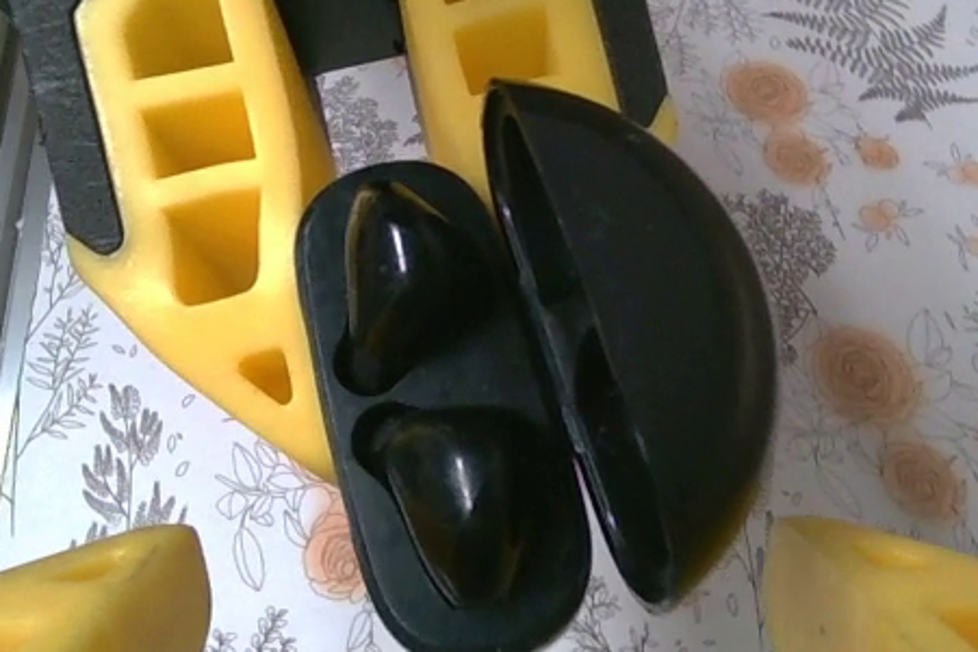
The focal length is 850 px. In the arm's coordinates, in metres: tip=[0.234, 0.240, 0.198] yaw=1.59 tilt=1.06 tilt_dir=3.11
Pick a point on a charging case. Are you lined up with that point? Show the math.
Charging case: pixel (515, 414)
Going straight down, the gripper lands at: (487, 562)
Offset right in the image ≈ 0.000 m
Offset up in the image ≈ 0.005 m
Image right, in the arm's axes = (cos(yaw), sin(yaw)) = (cos(1.59), sin(1.59)) = (-0.019, 1.000)
Image up, in the arm's axes = (-sin(yaw), cos(yaw)) = (-1.000, -0.019)
Move = offset right × image right + offset up × image up = 0.000 × (-0.019, 1.000) + 0.005 × (-1.000, -0.019) = (-0.005, 0.000) m
Goal = tip + move = (0.234, 0.240) + (-0.005, 0.000) = (0.229, 0.240) m
Length of the move = √((-0.005)² + 0.000²) = 0.005 m
Lined up (within 0.02 m)? 0.005 < 0.02, so yes
